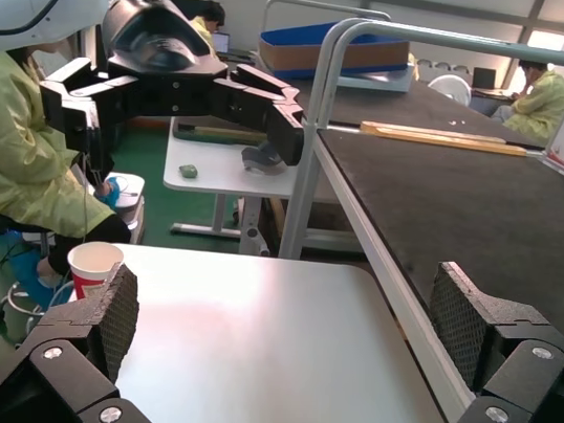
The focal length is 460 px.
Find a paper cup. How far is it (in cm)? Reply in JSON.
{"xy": [93, 267], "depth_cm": 69.7}
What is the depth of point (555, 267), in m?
0.58
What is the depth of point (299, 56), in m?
1.57
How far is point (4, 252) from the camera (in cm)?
223.8
